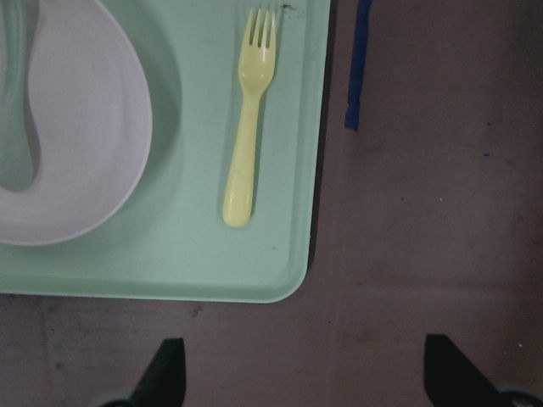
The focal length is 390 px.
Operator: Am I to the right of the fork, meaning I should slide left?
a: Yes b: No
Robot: a: Yes
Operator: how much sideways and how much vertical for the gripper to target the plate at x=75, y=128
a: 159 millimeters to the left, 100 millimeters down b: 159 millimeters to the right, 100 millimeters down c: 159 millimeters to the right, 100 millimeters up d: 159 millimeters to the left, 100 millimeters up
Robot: d: 159 millimeters to the left, 100 millimeters up
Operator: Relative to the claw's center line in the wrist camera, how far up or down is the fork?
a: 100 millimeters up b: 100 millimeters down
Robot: a: 100 millimeters up
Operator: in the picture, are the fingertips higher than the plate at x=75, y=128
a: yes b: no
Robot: b: no
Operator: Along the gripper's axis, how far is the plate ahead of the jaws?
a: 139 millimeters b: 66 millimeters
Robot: a: 139 millimeters
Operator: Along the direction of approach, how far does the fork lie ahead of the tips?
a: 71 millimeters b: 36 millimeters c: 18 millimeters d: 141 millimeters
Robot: d: 141 millimeters
